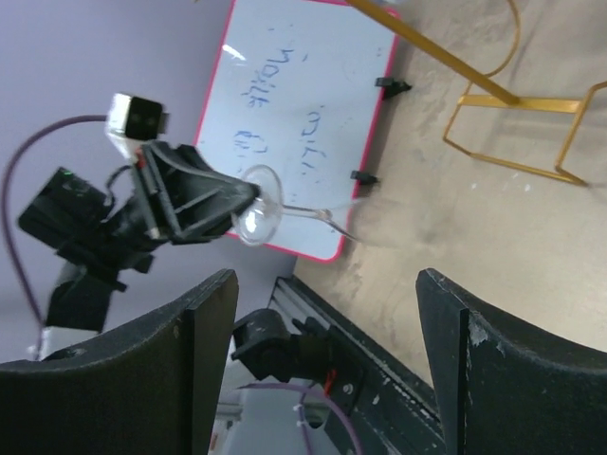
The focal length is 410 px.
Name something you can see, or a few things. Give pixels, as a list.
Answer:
- held glass (261, 203)

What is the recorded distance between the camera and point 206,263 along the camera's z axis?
832 mm

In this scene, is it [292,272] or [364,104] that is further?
[292,272]

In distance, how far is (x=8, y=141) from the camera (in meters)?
0.684

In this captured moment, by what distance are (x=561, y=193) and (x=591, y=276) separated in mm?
82

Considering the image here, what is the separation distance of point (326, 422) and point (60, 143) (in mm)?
619

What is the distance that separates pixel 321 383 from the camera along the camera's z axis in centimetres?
60.2

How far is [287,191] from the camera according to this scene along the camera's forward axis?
26.69 inches

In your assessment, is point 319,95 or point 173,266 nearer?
point 319,95

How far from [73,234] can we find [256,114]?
0.373m

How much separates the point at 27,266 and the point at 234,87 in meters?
0.464

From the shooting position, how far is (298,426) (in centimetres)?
64.5

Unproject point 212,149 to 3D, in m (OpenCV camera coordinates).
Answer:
(-0.153, -0.133, 0.716)

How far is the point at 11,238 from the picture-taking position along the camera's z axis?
0.708 m

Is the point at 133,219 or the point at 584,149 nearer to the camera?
the point at 584,149

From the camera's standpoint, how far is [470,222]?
0.446m

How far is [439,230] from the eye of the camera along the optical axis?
48.8cm

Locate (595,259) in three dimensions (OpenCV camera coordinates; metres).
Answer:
(0.235, 0.026, 0.314)
